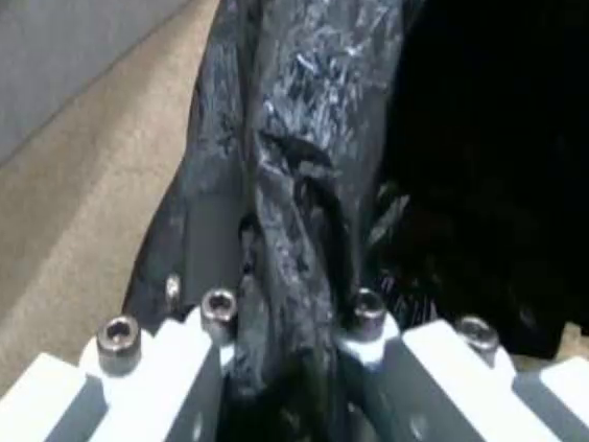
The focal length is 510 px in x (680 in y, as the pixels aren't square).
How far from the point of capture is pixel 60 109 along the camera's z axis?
21.69 inches

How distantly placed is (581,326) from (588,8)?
104 mm

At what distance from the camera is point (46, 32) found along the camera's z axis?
0.48 metres

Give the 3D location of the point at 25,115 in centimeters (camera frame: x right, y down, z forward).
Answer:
(-28.8, -8.5, 50.7)

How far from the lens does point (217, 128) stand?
0.417ft

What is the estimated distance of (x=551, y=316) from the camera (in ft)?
0.81

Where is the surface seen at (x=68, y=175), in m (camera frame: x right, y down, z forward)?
(-0.247, -0.037, 0.526)

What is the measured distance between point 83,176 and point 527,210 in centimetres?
44.0

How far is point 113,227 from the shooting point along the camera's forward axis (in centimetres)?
50.9

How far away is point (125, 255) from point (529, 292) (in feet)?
1.21

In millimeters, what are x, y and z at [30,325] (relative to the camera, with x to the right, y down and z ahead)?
(-245, 74, 447)

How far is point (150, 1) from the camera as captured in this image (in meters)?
0.61

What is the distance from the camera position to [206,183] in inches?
4.79

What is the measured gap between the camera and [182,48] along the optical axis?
64.6 cm

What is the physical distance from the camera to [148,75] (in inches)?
24.13
